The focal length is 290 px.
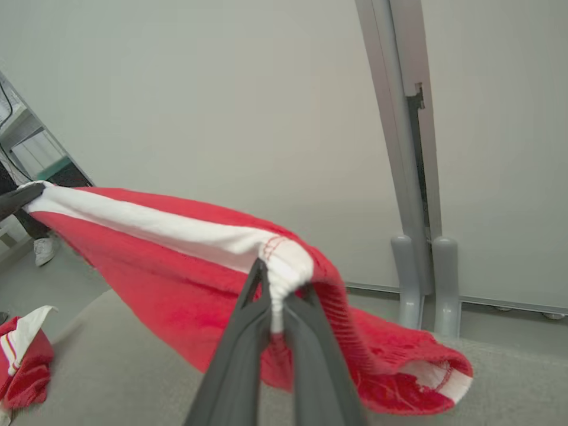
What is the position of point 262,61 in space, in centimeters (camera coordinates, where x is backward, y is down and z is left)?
(-47.5, -23.7, 3.5)

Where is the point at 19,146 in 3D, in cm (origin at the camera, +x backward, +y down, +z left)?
(-129.6, -31.2, 122.4)

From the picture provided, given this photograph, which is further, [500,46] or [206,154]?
[206,154]

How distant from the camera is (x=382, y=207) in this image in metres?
0.537

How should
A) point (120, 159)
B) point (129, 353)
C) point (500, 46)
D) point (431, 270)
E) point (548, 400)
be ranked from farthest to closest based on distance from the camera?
point (120, 159) > point (431, 270) > point (129, 353) > point (500, 46) > point (548, 400)

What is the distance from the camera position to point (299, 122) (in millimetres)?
510

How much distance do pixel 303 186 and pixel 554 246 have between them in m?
0.411

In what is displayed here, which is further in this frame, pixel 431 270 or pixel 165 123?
pixel 165 123

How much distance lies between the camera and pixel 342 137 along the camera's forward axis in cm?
49.1

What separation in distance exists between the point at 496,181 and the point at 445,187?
6.6 cm

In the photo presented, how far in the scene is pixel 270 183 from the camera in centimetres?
63.1

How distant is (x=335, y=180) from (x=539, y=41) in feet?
1.033

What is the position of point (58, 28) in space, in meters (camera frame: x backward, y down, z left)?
(-0.626, -0.403, 0.491)

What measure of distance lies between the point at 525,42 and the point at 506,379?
0.340 m

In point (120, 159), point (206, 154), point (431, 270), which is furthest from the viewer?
point (120, 159)

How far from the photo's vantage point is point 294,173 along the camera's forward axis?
22.90 inches

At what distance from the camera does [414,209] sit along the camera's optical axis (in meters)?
0.511

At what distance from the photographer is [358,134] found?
476 mm

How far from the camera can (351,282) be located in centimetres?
70.6

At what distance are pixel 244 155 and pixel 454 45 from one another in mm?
391

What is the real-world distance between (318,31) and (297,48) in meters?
0.038

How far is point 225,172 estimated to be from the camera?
0.675 metres

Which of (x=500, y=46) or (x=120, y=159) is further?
(x=120, y=159)
